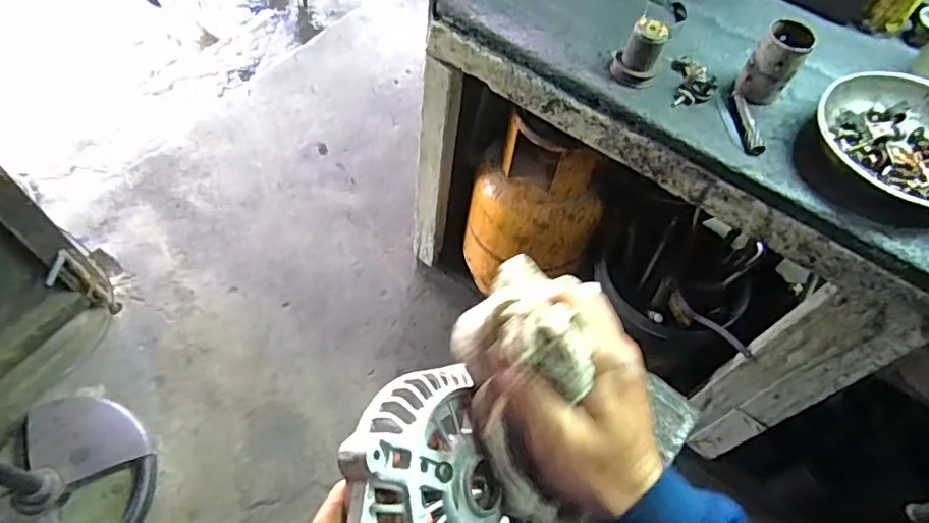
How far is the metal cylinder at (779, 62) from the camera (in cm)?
85.7
